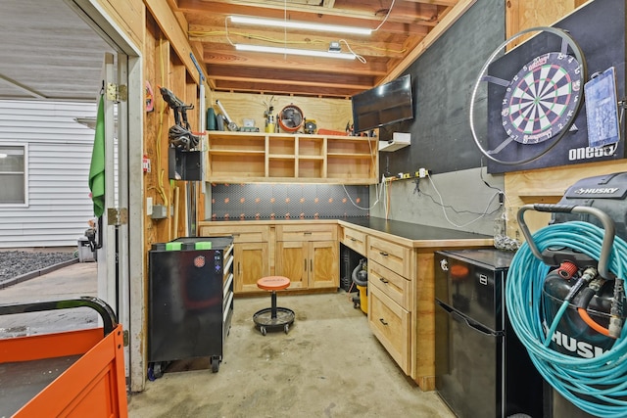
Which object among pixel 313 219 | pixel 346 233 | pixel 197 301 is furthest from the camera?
pixel 313 219

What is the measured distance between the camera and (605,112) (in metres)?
1.31

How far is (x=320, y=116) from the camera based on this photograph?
459 centimetres

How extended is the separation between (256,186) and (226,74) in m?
1.64

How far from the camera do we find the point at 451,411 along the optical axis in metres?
1.70

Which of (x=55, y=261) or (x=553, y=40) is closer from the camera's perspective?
(x=553, y=40)

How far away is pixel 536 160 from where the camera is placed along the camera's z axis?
1703 millimetres

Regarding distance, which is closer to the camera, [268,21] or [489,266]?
[489,266]

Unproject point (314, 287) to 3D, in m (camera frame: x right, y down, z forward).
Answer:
(0.02, 1.05, 3.81)

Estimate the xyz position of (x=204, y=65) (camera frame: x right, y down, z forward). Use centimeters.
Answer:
(-144, -190, 373)

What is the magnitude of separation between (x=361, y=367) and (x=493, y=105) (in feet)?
7.08

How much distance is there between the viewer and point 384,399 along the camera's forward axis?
181 centimetres

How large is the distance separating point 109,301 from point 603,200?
261 centimetres

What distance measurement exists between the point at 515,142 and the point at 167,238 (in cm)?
275

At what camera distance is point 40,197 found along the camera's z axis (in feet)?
20.8

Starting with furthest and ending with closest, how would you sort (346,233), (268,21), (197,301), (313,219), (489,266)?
(313,219) → (346,233) → (268,21) → (197,301) → (489,266)

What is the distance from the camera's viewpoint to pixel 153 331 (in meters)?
2.04

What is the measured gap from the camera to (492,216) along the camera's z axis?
207 cm

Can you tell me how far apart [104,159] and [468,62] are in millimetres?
2857

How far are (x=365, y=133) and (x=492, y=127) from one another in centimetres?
238

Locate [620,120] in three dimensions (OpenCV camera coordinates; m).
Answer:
(1.37, -0.39, 1.27)

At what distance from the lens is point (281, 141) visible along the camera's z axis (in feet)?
14.0
